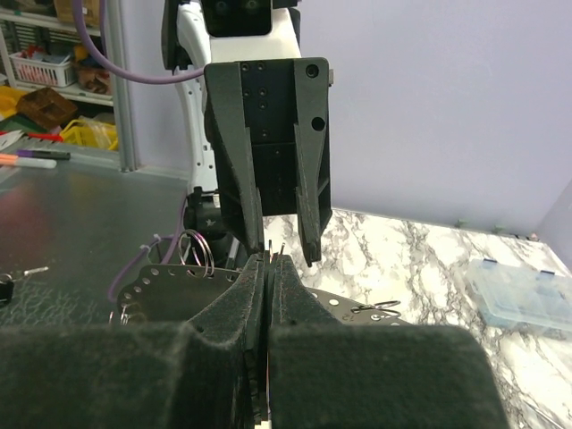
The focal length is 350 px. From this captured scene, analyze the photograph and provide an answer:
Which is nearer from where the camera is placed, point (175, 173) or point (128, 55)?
point (128, 55)

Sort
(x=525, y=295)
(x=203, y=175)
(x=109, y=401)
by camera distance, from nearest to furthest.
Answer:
(x=109, y=401) → (x=203, y=175) → (x=525, y=295)

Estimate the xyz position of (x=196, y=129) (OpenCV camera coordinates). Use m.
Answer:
(-0.139, -0.132, 0.526)

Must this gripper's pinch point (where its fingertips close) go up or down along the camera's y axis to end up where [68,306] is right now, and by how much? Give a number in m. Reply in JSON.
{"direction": "down", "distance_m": 0.110}

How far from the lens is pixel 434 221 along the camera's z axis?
2.978 ft

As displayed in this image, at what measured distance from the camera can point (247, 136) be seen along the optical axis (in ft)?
0.653

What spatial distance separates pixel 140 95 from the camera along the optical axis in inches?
29.72

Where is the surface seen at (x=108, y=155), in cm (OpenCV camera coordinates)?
(-44.1, -15.0, 85.1)

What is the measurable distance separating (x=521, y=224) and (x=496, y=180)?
0.548 feet

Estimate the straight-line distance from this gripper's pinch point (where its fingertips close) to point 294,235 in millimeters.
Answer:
580

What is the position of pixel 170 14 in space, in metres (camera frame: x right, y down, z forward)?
(-0.158, -0.271, 0.464)

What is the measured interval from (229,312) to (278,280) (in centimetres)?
2.6

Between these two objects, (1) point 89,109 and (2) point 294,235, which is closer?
(2) point 294,235

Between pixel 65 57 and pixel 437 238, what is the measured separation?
7.877 ft

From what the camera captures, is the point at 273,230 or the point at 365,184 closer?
the point at 273,230

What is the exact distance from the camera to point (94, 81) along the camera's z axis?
214.9 centimetres

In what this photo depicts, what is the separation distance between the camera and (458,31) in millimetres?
663

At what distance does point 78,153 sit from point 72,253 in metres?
0.360

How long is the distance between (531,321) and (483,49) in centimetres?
51.3

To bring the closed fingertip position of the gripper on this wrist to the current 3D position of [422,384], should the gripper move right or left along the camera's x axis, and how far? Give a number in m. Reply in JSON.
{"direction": "right", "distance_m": 0.017}

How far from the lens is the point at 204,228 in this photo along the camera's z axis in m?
0.524

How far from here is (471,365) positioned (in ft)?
0.099

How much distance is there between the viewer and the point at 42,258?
57.0cm

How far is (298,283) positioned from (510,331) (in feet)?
2.136

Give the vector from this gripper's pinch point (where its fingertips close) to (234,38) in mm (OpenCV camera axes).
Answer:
(-27, -128, 63)

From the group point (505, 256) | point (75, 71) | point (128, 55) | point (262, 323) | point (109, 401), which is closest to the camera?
point (109, 401)

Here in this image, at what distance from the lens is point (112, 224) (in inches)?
26.12
